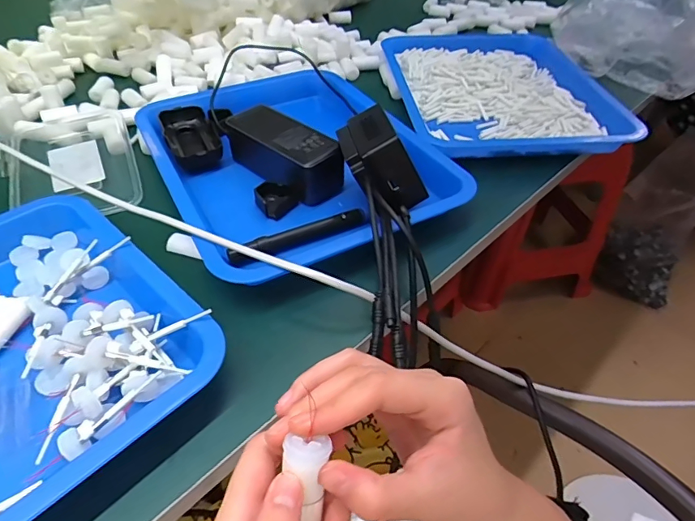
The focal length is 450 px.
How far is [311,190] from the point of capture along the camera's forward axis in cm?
43.2

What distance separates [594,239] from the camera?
48.35 inches

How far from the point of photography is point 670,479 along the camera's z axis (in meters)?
0.353

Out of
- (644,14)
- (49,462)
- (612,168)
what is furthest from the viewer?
(612,168)

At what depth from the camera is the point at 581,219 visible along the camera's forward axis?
4.539 feet

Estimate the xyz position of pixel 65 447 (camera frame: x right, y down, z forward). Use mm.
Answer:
(-162, 107, 255)

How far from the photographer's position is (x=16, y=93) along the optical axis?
22.58 inches

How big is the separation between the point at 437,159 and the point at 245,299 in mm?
234

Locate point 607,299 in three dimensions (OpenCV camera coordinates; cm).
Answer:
(77.7, 11.6, 137.7)

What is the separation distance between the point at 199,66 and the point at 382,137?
40.1cm

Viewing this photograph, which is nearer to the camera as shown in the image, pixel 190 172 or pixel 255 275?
pixel 255 275

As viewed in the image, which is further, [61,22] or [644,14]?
[61,22]

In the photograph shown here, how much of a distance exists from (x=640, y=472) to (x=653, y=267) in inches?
46.12

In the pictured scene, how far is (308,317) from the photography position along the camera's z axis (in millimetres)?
346

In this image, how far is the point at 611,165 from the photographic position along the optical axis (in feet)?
3.446

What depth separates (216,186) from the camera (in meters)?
0.472

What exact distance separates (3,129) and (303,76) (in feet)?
1.193

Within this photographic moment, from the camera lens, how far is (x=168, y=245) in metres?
0.396

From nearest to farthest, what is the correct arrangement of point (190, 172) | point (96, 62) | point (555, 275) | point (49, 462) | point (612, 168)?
1. point (49, 462)
2. point (190, 172)
3. point (96, 62)
4. point (612, 168)
5. point (555, 275)

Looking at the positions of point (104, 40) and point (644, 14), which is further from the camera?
point (104, 40)

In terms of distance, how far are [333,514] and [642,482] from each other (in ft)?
0.969

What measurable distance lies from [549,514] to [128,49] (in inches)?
30.44

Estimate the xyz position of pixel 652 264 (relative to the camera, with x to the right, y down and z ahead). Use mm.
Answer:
(877, 11, 1325)
